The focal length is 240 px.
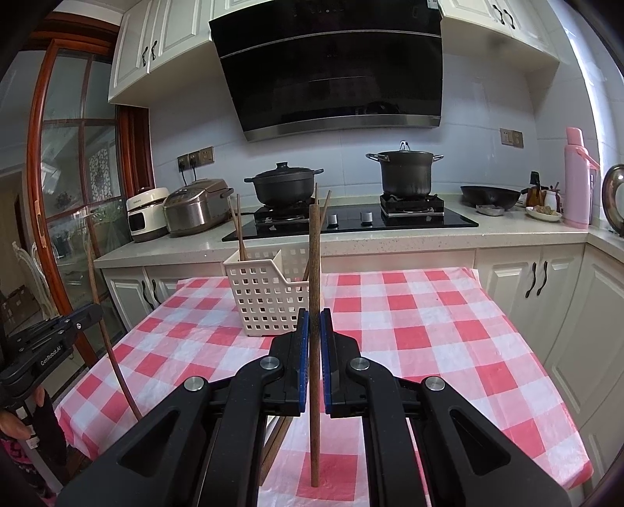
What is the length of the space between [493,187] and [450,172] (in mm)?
278

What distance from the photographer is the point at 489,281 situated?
0.595 metres

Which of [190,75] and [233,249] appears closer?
[233,249]

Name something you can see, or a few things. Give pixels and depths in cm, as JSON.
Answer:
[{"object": "red-and-white checked cloth", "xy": [429, 332], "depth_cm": 36.3}]

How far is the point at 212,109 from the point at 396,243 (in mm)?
1190

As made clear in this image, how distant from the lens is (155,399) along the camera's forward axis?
0.862 feet

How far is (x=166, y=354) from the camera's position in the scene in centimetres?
36.7

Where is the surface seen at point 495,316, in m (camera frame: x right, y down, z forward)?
(0.347, 0.111, 0.355)

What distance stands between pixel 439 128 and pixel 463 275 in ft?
2.738

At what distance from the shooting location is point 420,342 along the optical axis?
0.345 m

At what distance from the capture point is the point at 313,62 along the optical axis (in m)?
0.717

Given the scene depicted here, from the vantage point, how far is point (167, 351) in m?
0.375

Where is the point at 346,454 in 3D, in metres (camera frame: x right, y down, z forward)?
(0.035, 0.209, 0.191)

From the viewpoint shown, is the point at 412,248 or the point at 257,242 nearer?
the point at 412,248

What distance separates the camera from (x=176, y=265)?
2.364 ft

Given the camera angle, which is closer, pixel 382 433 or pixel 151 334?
pixel 382 433

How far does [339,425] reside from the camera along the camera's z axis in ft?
0.756

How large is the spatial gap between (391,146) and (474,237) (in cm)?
68.6
